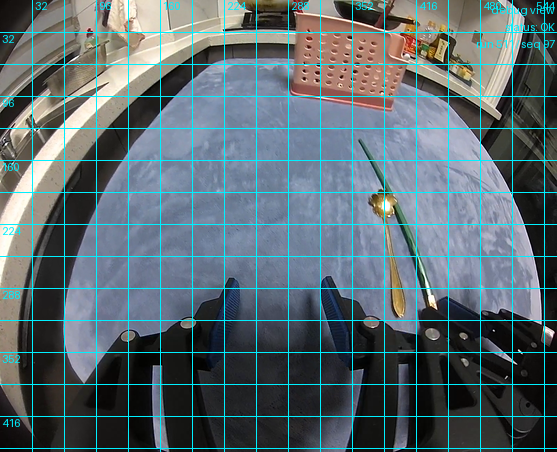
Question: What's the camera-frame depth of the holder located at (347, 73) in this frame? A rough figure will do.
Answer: 254 millimeters

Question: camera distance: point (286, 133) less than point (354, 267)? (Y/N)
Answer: N

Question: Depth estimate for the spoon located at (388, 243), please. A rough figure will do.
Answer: 175 millimeters

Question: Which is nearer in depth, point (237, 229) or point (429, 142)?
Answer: point (237, 229)

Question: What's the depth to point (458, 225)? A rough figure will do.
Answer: 188 millimeters

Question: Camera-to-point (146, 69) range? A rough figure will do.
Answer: 276 millimeters

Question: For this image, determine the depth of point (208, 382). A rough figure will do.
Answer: 115 millimeters

